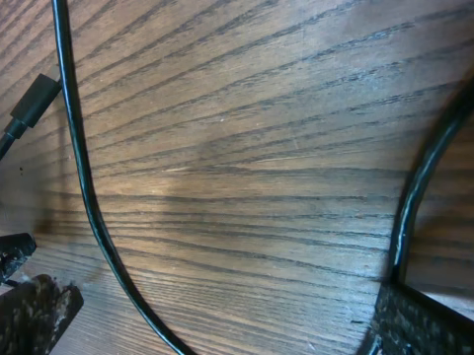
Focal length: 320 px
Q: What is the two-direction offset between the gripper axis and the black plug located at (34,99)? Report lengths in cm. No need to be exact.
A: You'd move 8 centimetres to the left and 4 centimetres up.
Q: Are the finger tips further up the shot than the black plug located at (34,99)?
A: No.
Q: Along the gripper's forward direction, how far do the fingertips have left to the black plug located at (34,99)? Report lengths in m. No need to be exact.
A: Approx. 0.06 metres.
